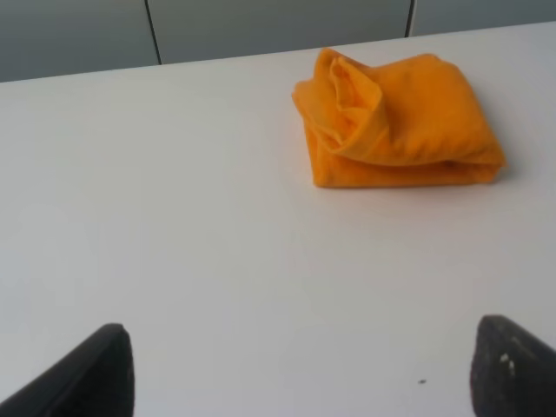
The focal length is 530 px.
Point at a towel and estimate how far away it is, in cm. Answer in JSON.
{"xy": [402, 123], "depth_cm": 50.2}
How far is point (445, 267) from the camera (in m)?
0.470
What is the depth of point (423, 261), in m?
0.473
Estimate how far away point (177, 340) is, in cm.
42.7
